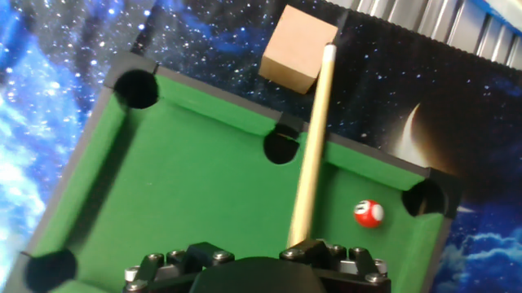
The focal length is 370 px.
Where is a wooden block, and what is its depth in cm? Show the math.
Pixel: (303, 33)
Endpoints: (281, 85), (312, 17)
Size in the image = √((312 - 281)² + (85 - 17)²) = 75 px
Actual size ≈ 7.8 cm
Depth = focal length × actual size / size in the image = 370 × 7.8 / 75 = 38.5 cm
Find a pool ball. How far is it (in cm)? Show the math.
Pixel: (369, 212)
Endpoints: (354, 214), (383, 214)
Size in the image = 383 - 354 = 29 px
Actual size ≈ 2.5 cm
Depth = focal length × actual size / size in the image = 370 × 2.5 / 29 = 31.9 cm
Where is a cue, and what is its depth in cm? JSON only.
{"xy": [305, 198], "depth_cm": 32.0}
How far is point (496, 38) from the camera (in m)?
0.451
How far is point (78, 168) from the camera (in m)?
0.321
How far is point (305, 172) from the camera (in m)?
0.327
